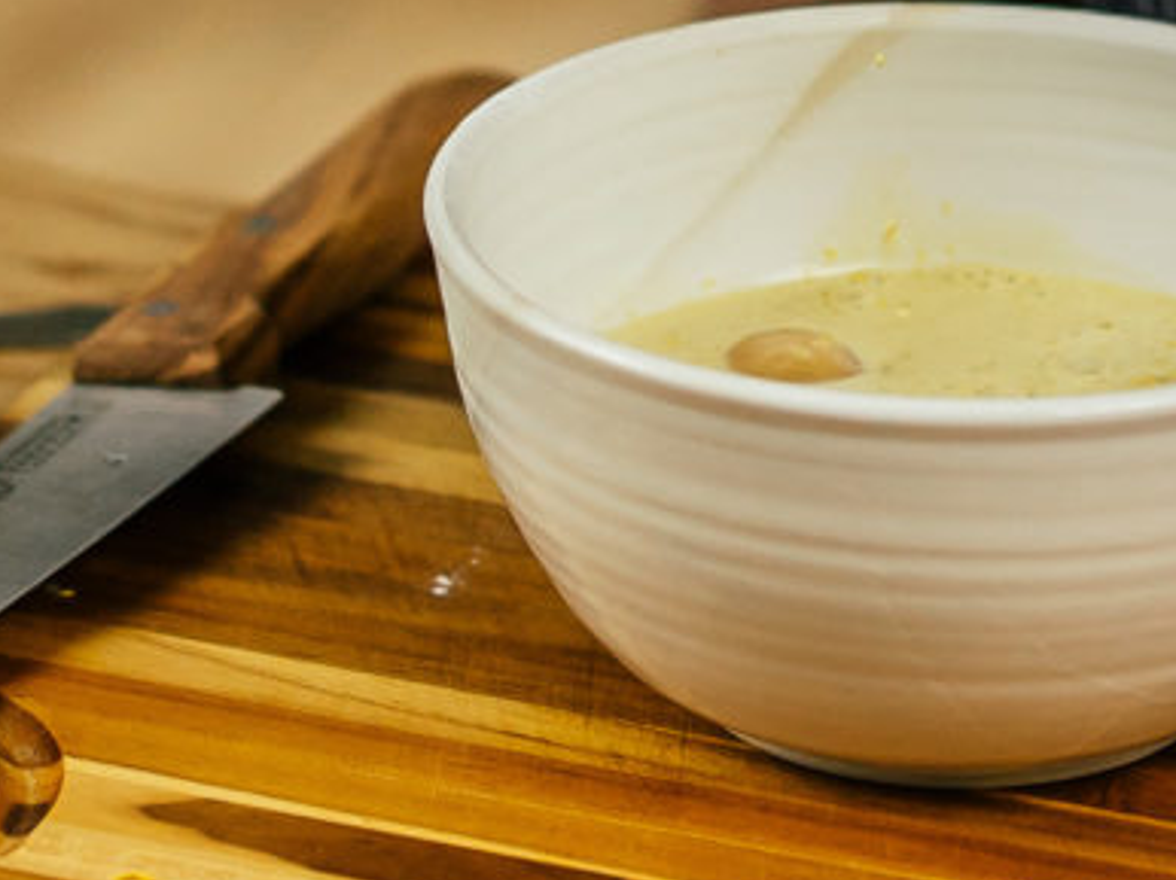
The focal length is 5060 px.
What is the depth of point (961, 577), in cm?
74.6
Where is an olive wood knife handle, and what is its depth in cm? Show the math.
Pixel: (290, 254)
Edges: (77, 376), (504, 83)
Span in the image = √((504 - 77)² + (376 - 83)²) = 518 px
Actual span ≈ 9.5 cm
Distance = focal length × actual span / span in the image = 5060 × 9.5 / 518 = 92.8 cm
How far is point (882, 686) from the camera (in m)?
0.760
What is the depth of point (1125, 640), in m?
0.757
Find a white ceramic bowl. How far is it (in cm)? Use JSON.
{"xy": [958, 500], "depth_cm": 74.2}
